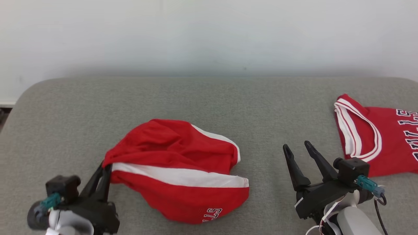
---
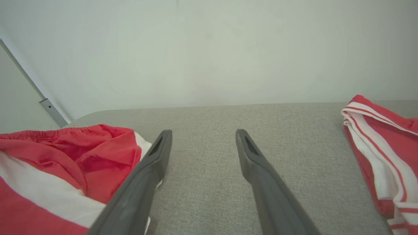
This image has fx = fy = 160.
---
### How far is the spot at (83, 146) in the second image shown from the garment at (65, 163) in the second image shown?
6.5cm.

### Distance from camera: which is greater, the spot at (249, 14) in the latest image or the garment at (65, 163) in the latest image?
The spot at (249, 14) in the latest image.

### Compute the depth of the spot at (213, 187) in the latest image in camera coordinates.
19.4cm.

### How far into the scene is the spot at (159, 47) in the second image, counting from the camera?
50.1cm.

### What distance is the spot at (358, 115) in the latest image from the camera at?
20.5cm.

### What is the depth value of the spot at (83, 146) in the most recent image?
26.1cm.

